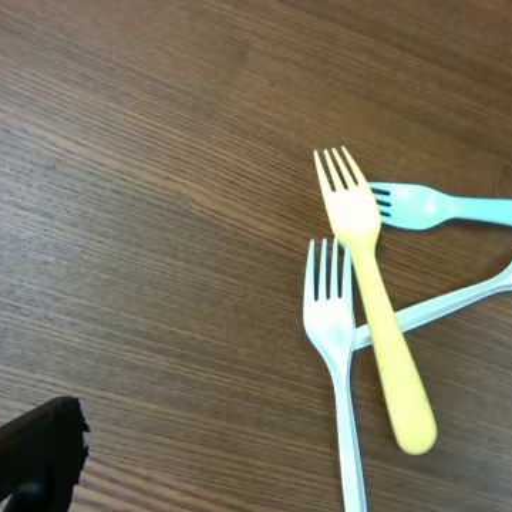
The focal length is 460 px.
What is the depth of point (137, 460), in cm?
20.6
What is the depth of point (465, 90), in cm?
28.2
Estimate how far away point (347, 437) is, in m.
0.225
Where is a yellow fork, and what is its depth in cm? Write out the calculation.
Pixel: (354, 218)
Opposite edges: (335, 150), (422, 453)
Size in the image = √((422 - 335)² + (453 - 150)²) = 315 px
Real size ≈ 16.1 cm
Distance = focal length · real size / size in the image = 460 · 16.1 / 315 = 23.5 cm
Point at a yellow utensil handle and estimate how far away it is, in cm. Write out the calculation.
Pixel: (411, 417)
Opposite edges: (365, 254), (421, 452)
Size in the image = √((421 - 365)² + (452 - 254)²) = 206 px
Real size ≈ 10.2 cm
Distance = focal length · real size / size in the image = 460 · 10.2 / 206 = 22.8 cm
